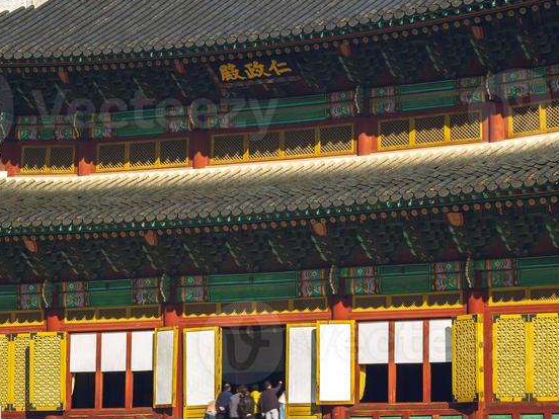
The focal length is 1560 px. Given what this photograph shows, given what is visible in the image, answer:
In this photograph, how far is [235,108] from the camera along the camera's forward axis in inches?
1459

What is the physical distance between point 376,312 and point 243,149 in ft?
19.6

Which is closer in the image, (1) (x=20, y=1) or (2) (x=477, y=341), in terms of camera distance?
(2) (x=477, y=341)

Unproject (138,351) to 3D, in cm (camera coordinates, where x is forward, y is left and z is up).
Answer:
(3580, 321, -323)

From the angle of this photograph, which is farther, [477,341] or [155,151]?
[155,151]

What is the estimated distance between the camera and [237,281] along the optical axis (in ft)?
114

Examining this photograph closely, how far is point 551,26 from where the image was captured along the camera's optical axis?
3236 cm

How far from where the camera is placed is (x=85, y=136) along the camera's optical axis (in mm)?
38587

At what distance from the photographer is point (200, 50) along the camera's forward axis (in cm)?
3501

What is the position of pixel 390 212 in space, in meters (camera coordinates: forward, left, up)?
(31.10, -2.21, -0.05)

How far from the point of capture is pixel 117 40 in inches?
1454

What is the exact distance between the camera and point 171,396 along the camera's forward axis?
115 ft

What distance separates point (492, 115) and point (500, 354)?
5.49m

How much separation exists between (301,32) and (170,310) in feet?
22.8

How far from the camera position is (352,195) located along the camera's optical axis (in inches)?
1249

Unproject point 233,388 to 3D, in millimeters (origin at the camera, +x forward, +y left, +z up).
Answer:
(35040, 1023, -3972)

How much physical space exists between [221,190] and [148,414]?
535 cm

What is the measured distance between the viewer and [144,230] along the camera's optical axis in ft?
109

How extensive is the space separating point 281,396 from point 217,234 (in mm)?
3770

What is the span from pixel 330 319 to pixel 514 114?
5975 millimetres
